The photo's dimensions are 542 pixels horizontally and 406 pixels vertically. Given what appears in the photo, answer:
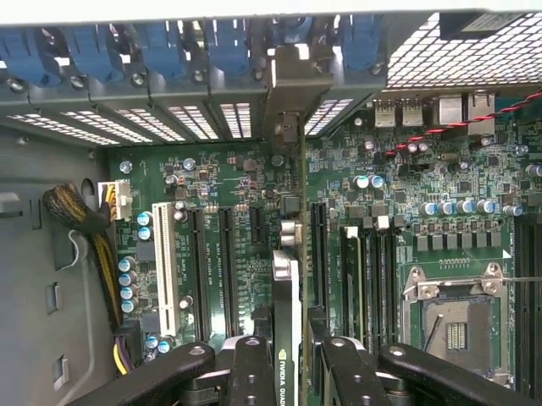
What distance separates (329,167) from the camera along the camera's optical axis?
22.7 centimetres

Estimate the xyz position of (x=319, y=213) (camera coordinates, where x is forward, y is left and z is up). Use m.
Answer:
(0.224, -0.033, -0.004)

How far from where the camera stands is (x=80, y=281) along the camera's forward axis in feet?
0.623

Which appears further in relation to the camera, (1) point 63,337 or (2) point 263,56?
(1) point 63,337

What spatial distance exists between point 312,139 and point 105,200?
13.4cm

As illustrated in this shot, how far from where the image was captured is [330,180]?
8.93 inches

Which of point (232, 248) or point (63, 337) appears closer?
point (63, 337)

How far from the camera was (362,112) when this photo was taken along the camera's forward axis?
0.716 ft

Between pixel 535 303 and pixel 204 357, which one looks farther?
pixel 535 303

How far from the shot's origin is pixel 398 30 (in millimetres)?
118

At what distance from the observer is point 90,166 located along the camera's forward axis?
0.206m

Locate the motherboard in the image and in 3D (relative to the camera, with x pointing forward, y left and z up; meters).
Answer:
(229,178), at (0.224, 0.027, 0.020)

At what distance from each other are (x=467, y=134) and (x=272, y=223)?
0.133m

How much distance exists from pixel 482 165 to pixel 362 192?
87mm

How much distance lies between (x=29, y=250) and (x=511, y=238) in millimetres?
293

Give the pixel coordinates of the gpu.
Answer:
[288,292]

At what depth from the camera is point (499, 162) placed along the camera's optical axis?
23.1 cm

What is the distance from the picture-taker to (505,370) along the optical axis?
237mm

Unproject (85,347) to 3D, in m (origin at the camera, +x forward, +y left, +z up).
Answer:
(0.192, 0.107, -0.082)
